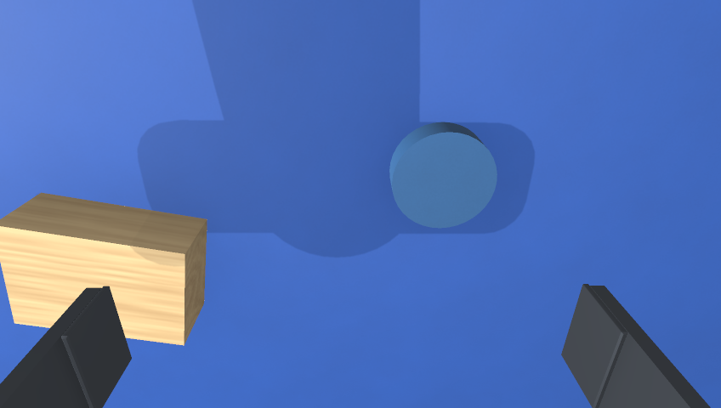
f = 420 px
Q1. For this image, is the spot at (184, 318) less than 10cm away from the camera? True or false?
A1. false

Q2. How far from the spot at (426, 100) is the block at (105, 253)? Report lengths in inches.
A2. 6in

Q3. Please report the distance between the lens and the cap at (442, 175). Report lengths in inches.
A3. 7in

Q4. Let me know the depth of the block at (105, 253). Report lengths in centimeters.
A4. 17cm

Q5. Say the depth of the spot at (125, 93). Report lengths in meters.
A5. 0.17m

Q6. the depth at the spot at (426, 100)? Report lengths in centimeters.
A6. 17cm

